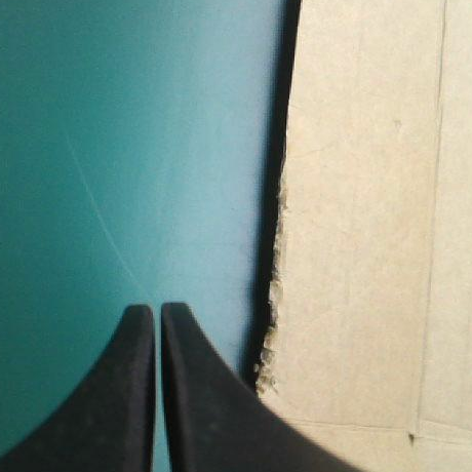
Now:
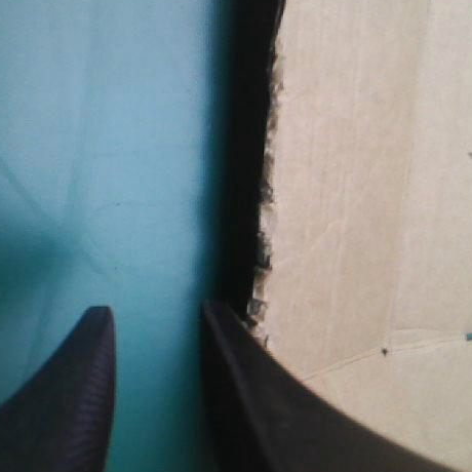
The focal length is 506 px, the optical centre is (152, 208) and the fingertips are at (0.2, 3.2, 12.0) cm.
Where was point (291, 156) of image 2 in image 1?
[294, 252]
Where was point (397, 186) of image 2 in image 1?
[412, 290]
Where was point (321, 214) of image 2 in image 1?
[324, 297]
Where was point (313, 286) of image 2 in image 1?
[318, 351]
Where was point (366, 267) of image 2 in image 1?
[378, 350]
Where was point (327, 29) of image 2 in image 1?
[326, 172]
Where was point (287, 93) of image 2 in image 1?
[290, 211]
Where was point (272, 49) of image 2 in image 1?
[279, 184]
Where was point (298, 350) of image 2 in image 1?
[304, 398]
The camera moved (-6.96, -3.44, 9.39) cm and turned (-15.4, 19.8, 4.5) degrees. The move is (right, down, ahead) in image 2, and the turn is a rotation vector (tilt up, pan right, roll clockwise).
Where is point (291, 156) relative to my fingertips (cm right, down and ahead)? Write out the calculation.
In image 1: (294, 252)
Lens distortion: small
With the camera's turn undone = (294, 252) rotated by (15.4, -19.8, -4.5) degrees = (113, 110)
Parallax in x = 113 - 291 = -178 px
Pixels from centre = 113 - 152 = -39 px
Depth = (focal length · move right - pixels from centre · move ahead) / parallax = (506 · (-6.96) - (-39) · 9.39) / (-178) = (-3521.76 - (-366.21)) / (-178) = -3155.55 / (-178) = 17.7 cm
Right of the camera = (x - centre x) · depth / focal length = (291 - 152) · 17.7 / 506 = 4.9 cm
Down from the camera = (y - centre y) · depth / focal length = (156 - 208) · 17.7 / 506 = -1.8 cm
Offset = (right, down, depth) - fingertips = (4.9, -1.8, 17.7) - (0.2, 3.2, 12.0) = (4.7, -5.0, 5.7) cm
Between the fingers? no
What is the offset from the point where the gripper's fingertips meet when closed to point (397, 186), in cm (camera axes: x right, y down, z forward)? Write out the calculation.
In image 1: (412, 290)
Lens distortion: small
With the camera's turn undone = (412, 290) rotated by (15.4, -19.8, -4.5) degrees = (217, 138)
Parallax in x = 217 - 397 = -180 px
Pixels from centre = 217 - 152 = 65 px
Depth = (focal length · move right - pixels from centre · move ahead) / parallax = (506 · (-6.96) - 65 · 9.39) / (-180) = (-3521.76 - 610.35) / (-180) = -4132.11 / (-180) = 23.0 cm
Right of the camera = (x - centre x) · depth / focal length = (397 - 152) · 23.0 / 506 = 11.1 cm
Down from the camera = (y - centre y) · depth / focal length = (186 - 208) · 23.0 / 506 = -1.0 cm
Offset = (right, down, depth) - fingertips = (11.1, -1.0, 23.0) - (0.2, 3.2, 12.0) = (10.9, -4.2, 11.0) cm
Between the fingers? no
